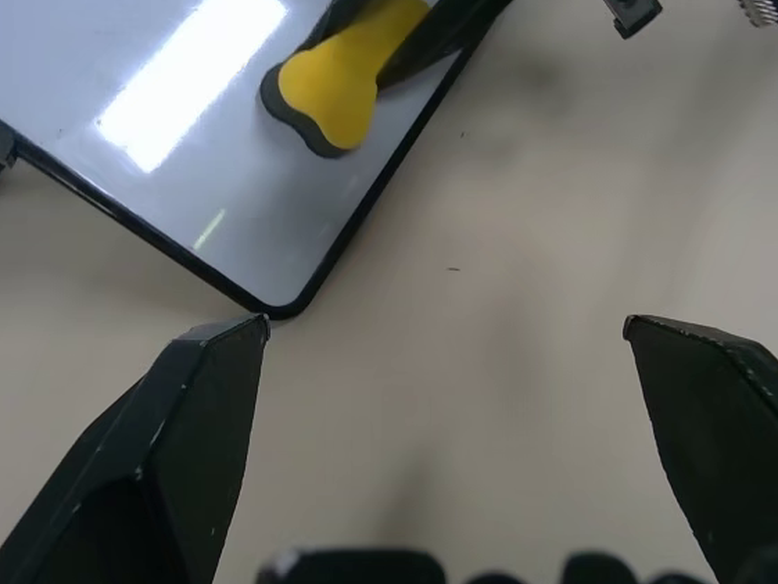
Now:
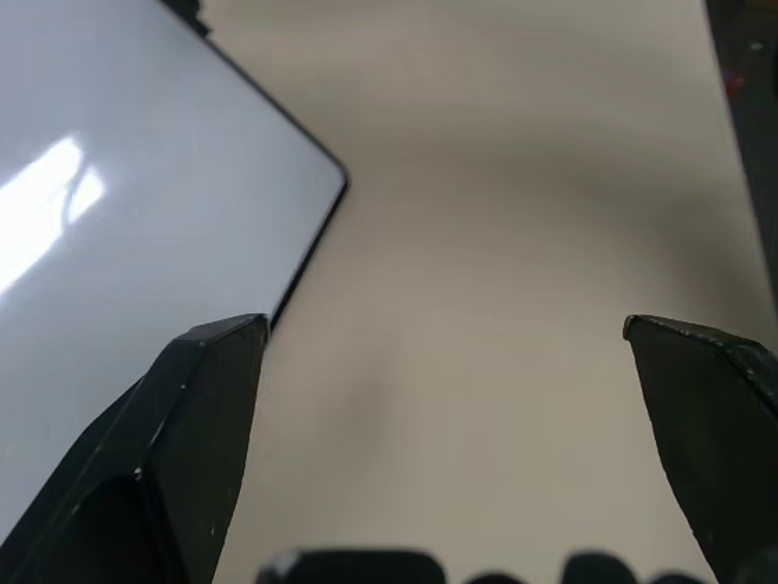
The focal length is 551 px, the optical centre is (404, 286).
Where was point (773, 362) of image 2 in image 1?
on the gripper
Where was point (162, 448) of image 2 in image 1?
on the gripper
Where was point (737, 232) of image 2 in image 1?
out of view
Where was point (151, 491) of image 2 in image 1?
on the gripper
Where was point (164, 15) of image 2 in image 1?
out of view
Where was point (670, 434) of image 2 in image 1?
on the gripper
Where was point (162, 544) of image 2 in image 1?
on the gripper
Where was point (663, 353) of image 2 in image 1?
on the gripper
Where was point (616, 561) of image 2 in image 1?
on the gripper
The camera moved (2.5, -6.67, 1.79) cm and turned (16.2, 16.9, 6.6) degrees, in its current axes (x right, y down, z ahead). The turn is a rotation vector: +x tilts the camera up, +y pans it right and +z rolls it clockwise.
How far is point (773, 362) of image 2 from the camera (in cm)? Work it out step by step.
Same point in image 1: it moves with the camera, so can't triangulate
Estimated depth ≈ 7.2 cm
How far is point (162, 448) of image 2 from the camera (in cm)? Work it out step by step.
Same point in image 1: it moves with the camera, so can't triangulate
Estimated depth ≈ 6.1 cm
